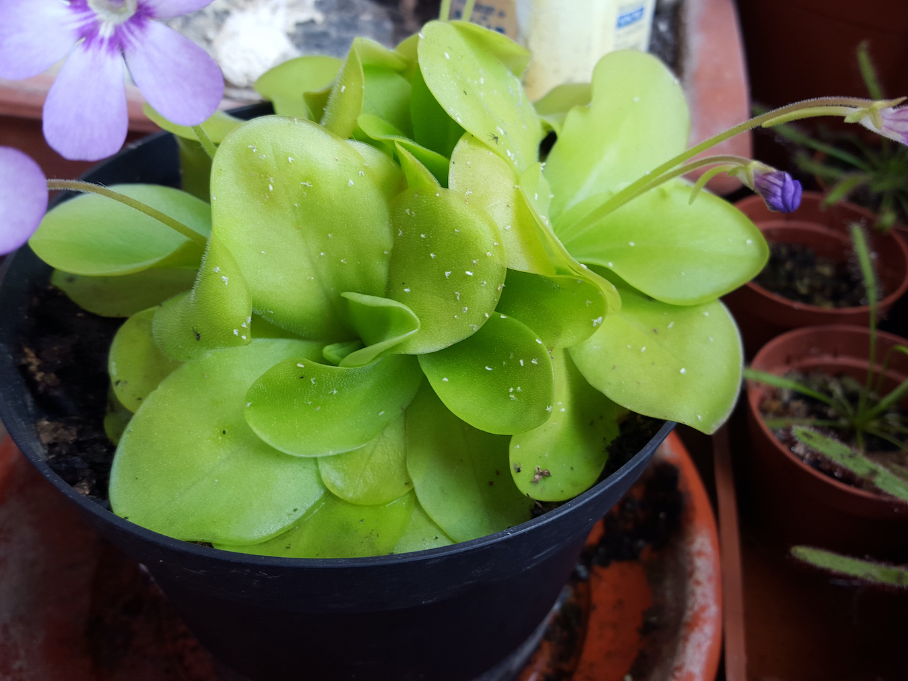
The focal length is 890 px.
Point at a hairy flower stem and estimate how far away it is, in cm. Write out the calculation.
Pixel: (737, 130)
Edge pixels: (570, 232), (893, 101)
Apparent span = sqrt((893 - 570)**2 + (232 - 101)**2) = 349 px
Physical span ~ 5.3 cm
Depth = focal length * physical span / apparent span = 890 * 5.3 / 349 = 13.5 cm
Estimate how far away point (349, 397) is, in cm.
14.6
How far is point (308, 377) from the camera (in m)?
0.141
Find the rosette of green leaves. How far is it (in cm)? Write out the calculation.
Pixel: (415, 301)
Edge pixels: (118, 446), (712, 198)
Apparent span = sqrt((712 - 118)**2 + (446 - 198)**2) = 644 px
Physical span ~ 10.6 cm
Depth = focal length * physical span / apparent span = 890 * 10.6 / 644 = 14.6 cm
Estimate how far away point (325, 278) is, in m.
0.148
